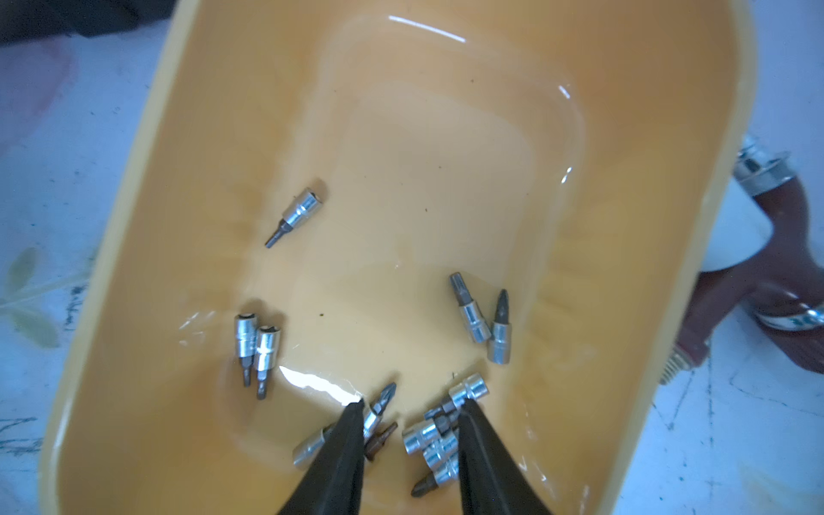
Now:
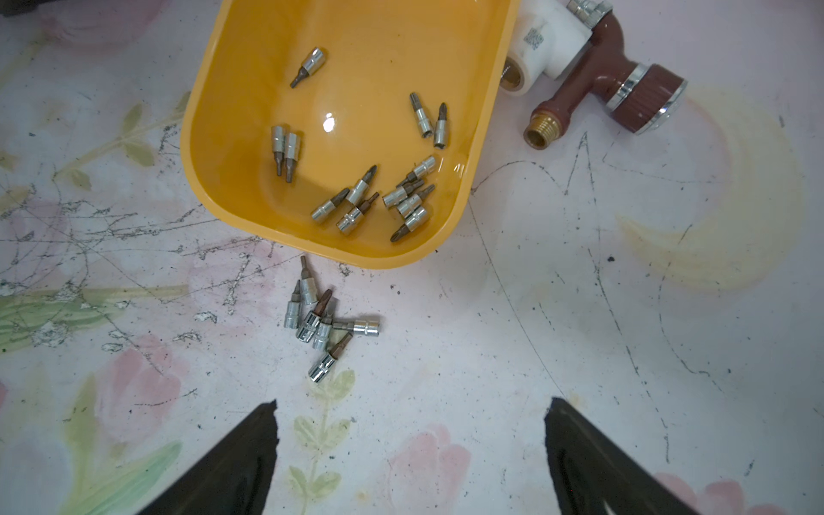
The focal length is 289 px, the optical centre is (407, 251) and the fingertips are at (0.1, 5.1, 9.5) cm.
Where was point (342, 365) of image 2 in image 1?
out of view
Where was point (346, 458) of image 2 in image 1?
out of view
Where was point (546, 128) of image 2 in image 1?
[670, 364]
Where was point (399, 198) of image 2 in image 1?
[427, 440]
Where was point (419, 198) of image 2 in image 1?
[456, 441]
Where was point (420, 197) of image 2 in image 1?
[457, 438]
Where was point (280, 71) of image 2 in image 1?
[253, 218]
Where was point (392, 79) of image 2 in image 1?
[426, 238]
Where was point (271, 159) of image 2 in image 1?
[233, 360]
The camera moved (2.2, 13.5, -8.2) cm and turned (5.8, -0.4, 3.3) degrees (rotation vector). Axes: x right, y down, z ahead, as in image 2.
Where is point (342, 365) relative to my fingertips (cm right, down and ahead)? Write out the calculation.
In image 1: out of view, so can't triangulate
Depth ~ 21.5 cm
Right of the camera ~ -4.9 cm
Down from the camera ~ 8.0 cm
Offset = (right, down, depth) - fingertips = (-4.9, 8.0, 21.5) - (0.1, 5.1, 9.5) = (-5.0, 2.9, 12.0) cm
Would the fingertips close on that exact spot? no
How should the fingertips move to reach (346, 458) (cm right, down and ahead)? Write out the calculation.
In image 1: out of view, so can't triangulate
Depth ~ 21.0 cm
Right of the camera ~ -4.5 cm
Down from the camera ~ 14.1 cm
Offset = (right, down, depth) - fingertips = (-4.5, 14.1, 21.0) - (0.1, 5.1, 9.5) = (-4.6, 9.0, 11.5) cm
Would the fingertips close on that exact spot? no
